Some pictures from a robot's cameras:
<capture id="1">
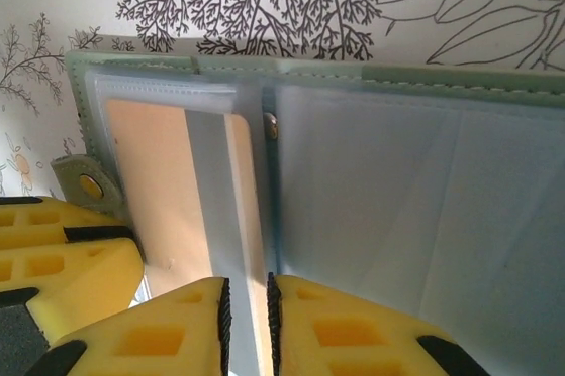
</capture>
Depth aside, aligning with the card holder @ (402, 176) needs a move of 29 millimetres right and 34 millimetres up.
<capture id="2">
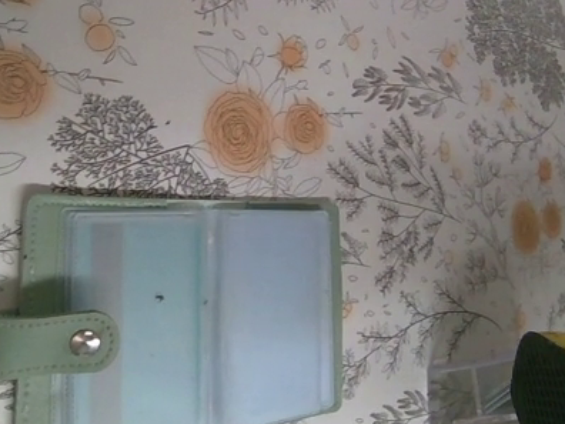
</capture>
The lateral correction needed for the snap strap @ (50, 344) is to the left.
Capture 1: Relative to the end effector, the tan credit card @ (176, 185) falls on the left.
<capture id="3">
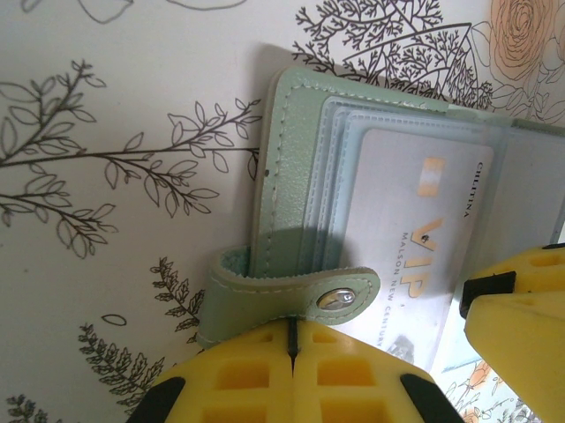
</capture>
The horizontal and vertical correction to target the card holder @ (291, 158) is 0 millimetres left and 49 millimetres up.
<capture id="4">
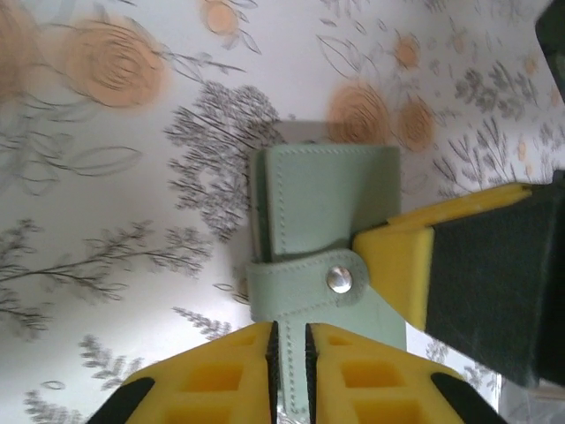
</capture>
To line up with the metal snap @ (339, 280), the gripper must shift right.
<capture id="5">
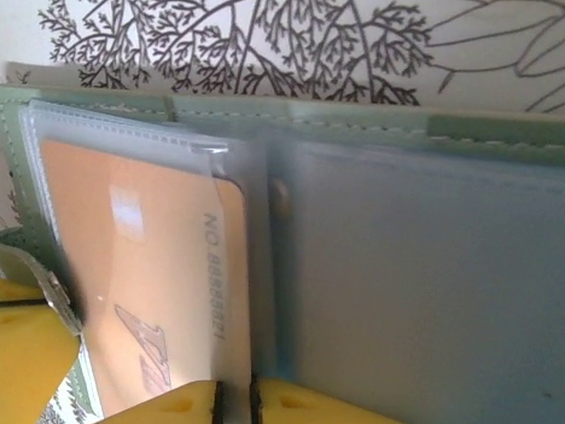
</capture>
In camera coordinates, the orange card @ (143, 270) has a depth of 96 millimetres.
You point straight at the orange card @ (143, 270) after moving 19 millimetres left and 22 millimetres up.
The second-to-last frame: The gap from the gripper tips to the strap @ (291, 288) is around 33 millimetres.
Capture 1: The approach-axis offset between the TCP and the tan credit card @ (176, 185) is 22 millimetres.
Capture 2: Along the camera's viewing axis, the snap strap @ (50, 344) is 189 millimetres out.
